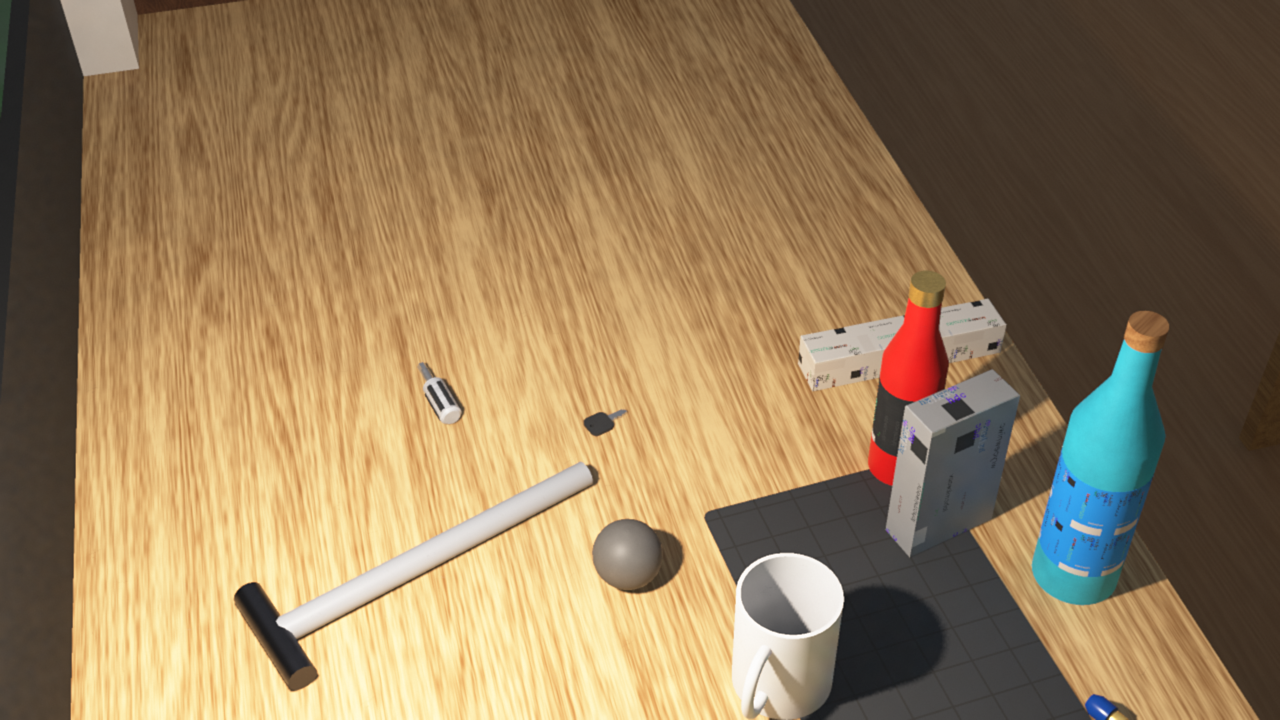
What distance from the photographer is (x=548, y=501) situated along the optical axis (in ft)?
4.600

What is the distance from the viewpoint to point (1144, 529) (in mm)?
2509

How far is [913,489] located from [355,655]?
507mm

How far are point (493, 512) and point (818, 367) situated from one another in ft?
1.193

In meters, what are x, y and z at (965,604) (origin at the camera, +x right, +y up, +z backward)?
(0.289, -0.217, -1.330)

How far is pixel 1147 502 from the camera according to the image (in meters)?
2.553

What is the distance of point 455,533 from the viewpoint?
1363 millimetres

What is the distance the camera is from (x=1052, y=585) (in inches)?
52.33

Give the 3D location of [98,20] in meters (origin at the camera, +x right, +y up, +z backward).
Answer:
(-0.695, 0.435, -1.924)

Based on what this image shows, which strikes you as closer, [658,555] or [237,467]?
[658,555]

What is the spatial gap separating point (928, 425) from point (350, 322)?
0.662 meters

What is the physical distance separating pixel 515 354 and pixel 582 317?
0.090 metres

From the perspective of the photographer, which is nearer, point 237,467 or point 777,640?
point 777,640

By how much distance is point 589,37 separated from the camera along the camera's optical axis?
203.0cm

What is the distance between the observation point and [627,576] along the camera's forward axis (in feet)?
4.293

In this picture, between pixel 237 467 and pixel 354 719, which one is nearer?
pixel 354 719

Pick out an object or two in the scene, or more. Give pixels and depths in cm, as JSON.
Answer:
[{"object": "bottle", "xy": [908, 370], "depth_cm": 133.5}, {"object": "box", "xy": [869, 340], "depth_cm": 152.4}]

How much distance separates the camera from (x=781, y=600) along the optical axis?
1.268 metres
